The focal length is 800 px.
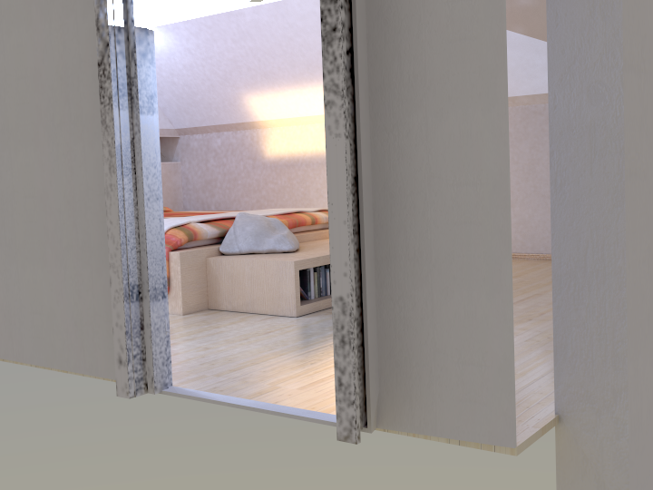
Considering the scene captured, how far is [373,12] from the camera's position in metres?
2.34

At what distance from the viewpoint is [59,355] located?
3.34 metres

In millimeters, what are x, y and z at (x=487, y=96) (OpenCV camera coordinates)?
(430, -397, 2168)

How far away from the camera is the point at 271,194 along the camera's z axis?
8.02 m

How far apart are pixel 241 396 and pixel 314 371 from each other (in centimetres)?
41

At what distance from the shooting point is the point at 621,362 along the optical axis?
2.39 m

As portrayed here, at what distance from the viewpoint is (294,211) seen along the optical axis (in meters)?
5.72

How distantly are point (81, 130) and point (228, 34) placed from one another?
428cm

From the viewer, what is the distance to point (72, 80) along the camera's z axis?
10.3 feet

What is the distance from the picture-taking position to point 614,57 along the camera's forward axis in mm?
2315

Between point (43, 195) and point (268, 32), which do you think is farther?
point (268, 32)

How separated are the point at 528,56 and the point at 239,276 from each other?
9.85ft

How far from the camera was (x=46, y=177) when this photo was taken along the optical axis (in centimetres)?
328

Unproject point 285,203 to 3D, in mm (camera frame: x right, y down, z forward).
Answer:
(-409, -409, 7936)

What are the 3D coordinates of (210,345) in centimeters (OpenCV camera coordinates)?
(-53, 46, 369)

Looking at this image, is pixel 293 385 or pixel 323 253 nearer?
pixel 293 385

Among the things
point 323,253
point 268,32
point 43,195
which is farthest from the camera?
point 268,32

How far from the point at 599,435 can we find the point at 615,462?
0.09 m

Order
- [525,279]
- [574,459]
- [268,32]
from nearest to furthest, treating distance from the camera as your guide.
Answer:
[574,459] → [525,279] → [268,32]

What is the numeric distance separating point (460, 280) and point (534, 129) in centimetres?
449

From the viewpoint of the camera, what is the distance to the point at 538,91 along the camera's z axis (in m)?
6.32

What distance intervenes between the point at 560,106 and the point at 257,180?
231 inches

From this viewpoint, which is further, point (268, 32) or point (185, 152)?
point (185, 152)
